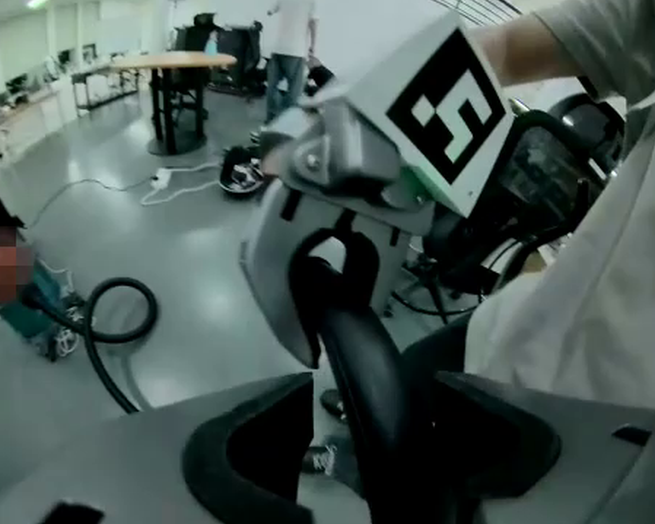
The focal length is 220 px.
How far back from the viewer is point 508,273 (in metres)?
0.713

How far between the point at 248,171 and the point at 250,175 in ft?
0.157

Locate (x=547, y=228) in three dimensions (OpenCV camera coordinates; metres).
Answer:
(0.755, -0.126, 0.533)

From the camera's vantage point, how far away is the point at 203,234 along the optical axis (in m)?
1.251

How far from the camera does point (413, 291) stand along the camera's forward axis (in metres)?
1.297

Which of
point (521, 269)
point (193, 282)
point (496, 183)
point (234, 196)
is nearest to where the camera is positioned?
point (496, 183)

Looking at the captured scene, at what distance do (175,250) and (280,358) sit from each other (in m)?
0.819

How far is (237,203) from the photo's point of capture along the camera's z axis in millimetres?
1474

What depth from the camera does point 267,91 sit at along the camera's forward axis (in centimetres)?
232.3

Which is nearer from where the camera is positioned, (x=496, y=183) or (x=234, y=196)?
(x=496, y=183)

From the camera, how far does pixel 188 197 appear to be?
1.409 meters

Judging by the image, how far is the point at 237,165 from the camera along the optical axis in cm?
144.8

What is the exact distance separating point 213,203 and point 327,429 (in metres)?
1.450

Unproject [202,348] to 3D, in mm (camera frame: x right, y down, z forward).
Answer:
(-541, 355, 870)

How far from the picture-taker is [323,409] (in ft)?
2.630

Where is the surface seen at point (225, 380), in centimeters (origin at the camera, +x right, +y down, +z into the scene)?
(-42.2, 46.3, 80.9)

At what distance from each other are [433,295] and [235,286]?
107.4cm

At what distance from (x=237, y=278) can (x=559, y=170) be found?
137.1 cm

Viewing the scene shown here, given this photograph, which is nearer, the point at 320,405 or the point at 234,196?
the point at 320,405

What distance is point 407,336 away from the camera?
1.089 metres

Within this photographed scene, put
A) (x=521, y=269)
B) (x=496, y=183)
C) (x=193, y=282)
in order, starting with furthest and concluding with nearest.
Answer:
(x=193, y=282), (x=521, y=269), (x=496, y=183)

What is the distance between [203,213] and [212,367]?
94.1 centimetres

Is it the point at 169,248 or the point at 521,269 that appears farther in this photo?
the point at 169,248
